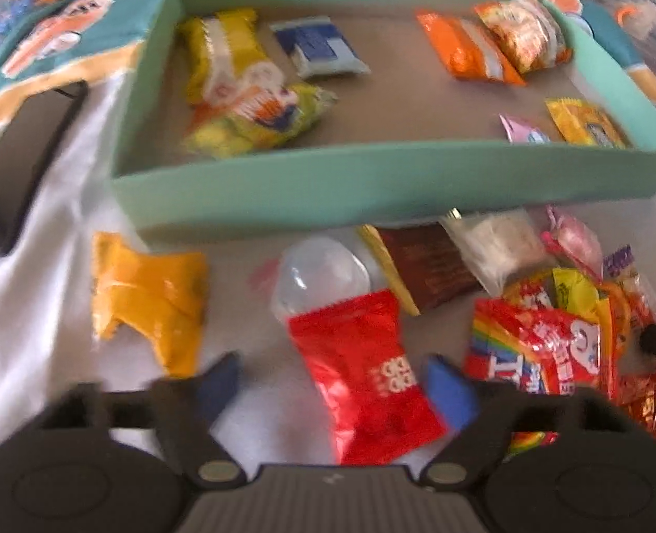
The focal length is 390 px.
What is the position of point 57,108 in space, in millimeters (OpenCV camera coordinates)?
(-210, -122, 228)

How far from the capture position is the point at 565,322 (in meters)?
0.143

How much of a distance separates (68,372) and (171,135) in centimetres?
15.3

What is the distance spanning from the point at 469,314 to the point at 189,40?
0.276 meters

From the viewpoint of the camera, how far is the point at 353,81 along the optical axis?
0.840 ft

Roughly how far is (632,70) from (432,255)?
0.456m

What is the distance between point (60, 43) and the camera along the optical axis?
0.291 metres

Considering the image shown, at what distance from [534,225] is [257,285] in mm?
159

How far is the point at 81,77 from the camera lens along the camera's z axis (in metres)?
0.253

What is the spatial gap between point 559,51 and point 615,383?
30.0 centimetres

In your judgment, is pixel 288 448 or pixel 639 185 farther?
pixel 639 185

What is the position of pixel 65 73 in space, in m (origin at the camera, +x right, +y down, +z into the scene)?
(-0.238, -0.175, 0.259)

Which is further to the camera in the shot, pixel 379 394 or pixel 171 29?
pixel 171 29

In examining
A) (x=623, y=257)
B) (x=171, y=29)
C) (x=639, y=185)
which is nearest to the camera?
(x=623, y=257)

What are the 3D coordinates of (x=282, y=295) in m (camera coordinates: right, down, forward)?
(-0.021, 0.013, 0.175)

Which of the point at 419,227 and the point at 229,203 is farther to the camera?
the point at 419,227

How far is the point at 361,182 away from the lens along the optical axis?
169 mm

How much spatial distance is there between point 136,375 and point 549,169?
23.3 cm

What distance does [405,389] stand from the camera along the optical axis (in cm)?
14.5

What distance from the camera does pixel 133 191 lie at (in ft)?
0.474

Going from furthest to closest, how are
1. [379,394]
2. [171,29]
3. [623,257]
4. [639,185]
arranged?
[171,29] > [639,185] > [623,257] > [379,394]

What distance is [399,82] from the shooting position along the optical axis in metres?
0.260

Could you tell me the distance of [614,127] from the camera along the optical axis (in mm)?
263
